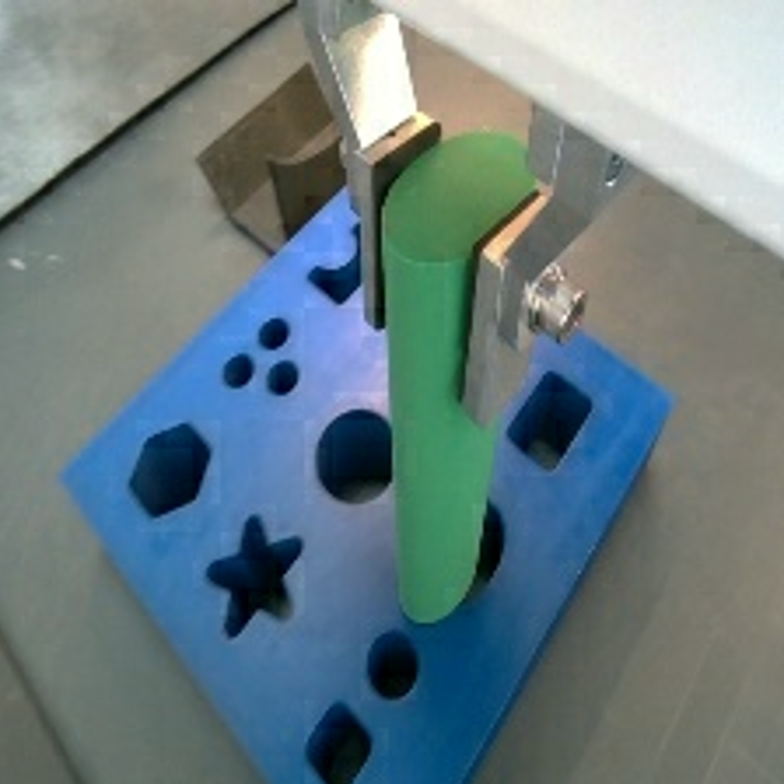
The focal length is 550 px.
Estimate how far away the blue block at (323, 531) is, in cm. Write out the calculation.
True size ≈ 23.6 cm
Edge pixels: (119, 415), (536, 653)
Apparent size = √((536 - 119)² + (653 - 415)²) = 480 px
Distance from the camera = focal length × true size / apparent size = 550 × 23.6 / 480 = 27.0 cm
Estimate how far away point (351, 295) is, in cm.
35.1
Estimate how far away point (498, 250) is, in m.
0.115
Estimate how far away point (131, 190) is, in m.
0.464
